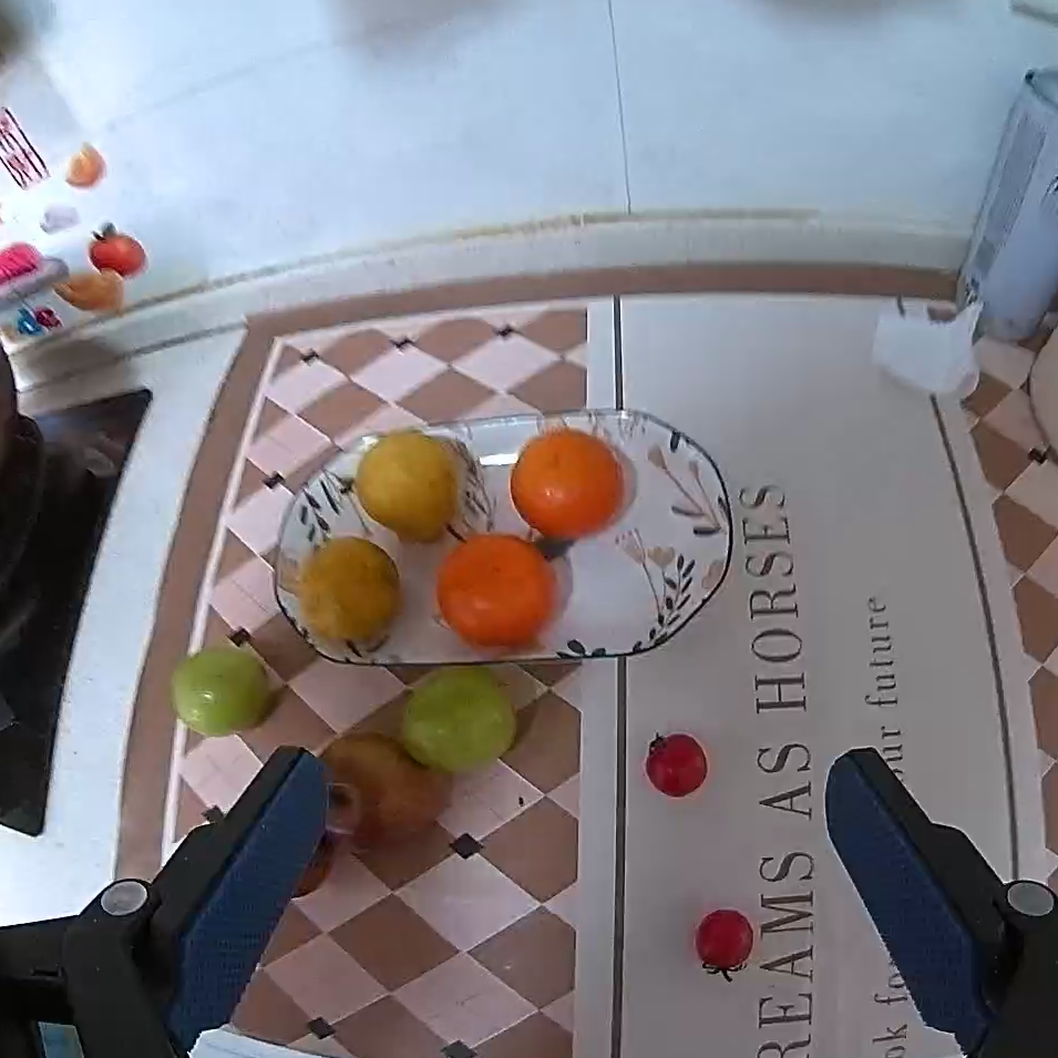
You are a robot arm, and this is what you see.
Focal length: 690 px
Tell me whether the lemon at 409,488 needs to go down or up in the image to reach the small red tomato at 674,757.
Down

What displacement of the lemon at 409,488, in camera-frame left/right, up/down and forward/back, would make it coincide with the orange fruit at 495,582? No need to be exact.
54 mm to the right, 53 mm down and 29 mm back

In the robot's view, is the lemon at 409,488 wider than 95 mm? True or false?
False

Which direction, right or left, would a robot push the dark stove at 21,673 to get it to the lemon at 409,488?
Right

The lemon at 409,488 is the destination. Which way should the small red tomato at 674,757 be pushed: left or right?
Left

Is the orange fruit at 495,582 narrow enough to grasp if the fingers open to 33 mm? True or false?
False

